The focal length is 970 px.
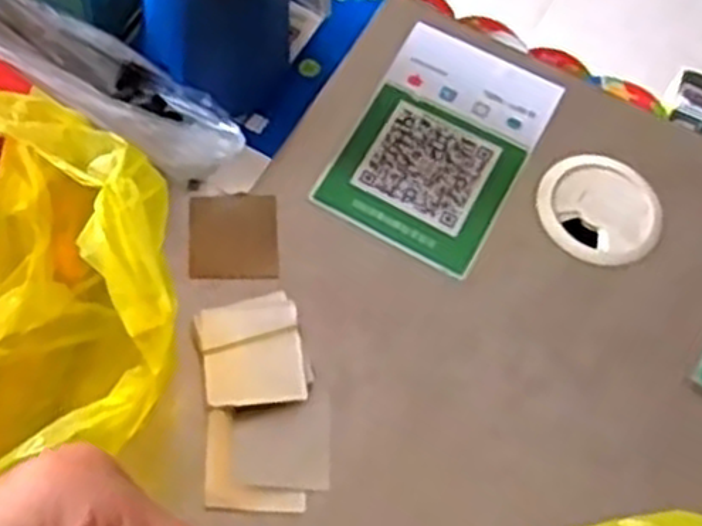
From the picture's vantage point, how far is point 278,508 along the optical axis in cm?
48.3

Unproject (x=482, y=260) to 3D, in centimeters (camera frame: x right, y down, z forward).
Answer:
(7.1, -0.2, 55.2)

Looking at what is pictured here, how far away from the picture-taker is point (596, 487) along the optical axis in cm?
51.1

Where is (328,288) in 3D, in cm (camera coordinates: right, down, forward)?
(-1.3, 1.3, 53.6)

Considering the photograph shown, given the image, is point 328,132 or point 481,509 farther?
point 328,132

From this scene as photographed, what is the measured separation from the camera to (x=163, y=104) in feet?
1.736

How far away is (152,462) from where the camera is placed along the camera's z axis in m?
0.528

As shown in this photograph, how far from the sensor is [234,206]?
0.544 metres

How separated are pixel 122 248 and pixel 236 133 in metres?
0.162

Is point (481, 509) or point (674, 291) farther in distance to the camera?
point (674, 291)

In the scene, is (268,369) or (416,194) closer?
(268,369)

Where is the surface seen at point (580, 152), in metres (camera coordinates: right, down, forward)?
(0.132, -0.065, 0.587)

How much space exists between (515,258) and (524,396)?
75mm

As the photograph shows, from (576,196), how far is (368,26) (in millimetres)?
163

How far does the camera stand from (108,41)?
0.529m

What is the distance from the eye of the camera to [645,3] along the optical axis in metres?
1.724

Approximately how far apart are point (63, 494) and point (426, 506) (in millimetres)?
325

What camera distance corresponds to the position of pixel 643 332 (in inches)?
21.57

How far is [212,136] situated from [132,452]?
0.578ft

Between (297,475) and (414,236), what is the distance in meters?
0.149

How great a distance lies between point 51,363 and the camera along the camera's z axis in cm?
45.4
